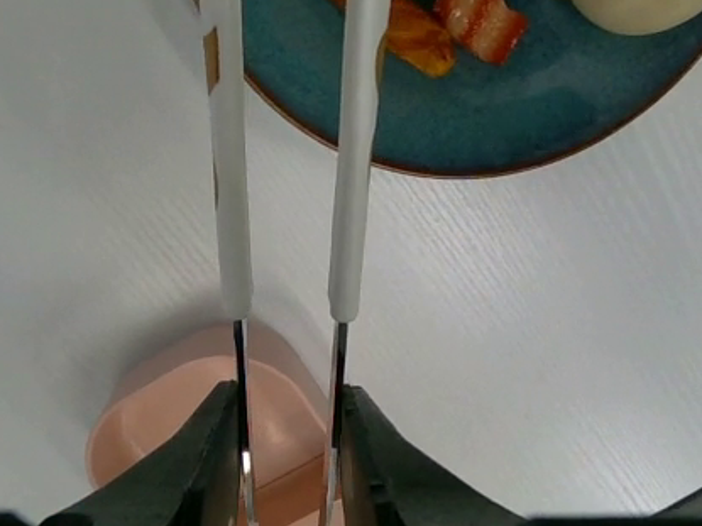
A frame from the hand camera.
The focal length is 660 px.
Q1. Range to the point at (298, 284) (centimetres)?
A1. 29.7 centimetres

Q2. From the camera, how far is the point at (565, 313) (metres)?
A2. 0.316 metres

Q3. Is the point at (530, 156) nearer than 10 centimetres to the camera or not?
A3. no

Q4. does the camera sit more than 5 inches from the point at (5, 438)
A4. yes

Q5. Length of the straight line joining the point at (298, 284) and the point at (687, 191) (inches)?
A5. 7.0 inches

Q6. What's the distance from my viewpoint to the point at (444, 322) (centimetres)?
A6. 31.0 centimetres

